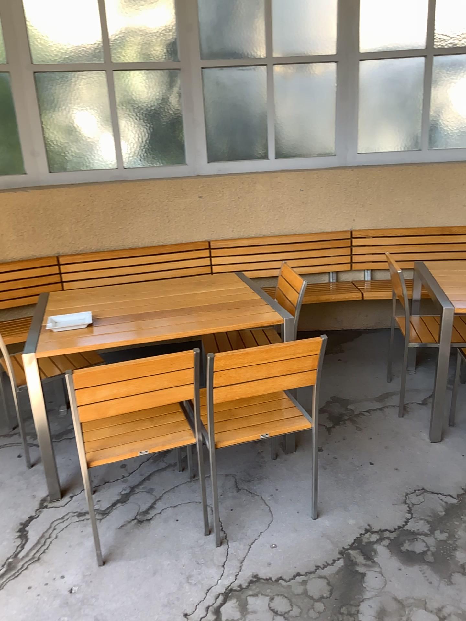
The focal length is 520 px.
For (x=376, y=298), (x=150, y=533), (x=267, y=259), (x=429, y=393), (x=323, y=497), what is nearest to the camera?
(x=150, y=533)

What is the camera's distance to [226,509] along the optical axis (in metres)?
2.24

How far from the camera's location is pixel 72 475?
2.39 meters

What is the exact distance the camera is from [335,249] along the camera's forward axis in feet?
13.0

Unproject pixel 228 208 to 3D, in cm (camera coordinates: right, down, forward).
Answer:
(-3, -71, 388)

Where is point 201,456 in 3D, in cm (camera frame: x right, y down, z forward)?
(-14, 68, 230)

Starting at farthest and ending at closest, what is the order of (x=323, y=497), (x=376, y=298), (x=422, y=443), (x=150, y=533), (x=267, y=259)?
(x=267, y=259) > (x=376, y=298) > (x=422, y=443) > (x=323, y=497) > (x=150, y=533)

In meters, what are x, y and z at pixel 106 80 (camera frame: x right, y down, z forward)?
(-0.87, -1.55, 3.58)

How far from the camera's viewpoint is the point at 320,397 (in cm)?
317

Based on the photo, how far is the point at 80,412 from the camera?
5.82ft

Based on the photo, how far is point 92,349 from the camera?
213 cm

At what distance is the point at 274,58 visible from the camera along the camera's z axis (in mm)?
3713

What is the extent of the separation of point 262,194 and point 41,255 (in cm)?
165

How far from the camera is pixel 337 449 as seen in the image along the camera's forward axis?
2637 mm

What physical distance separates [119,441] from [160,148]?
8.12ft

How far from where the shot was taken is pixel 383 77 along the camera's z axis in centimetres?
378

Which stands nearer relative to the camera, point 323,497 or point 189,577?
point 189,577

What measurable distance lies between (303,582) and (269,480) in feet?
1.92

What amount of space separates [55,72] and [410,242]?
9.16ft

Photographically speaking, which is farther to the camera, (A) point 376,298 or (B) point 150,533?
(A) point 376,298

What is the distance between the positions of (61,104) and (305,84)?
176cm

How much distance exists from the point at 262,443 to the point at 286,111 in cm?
247

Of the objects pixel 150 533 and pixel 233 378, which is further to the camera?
pixel 150 533
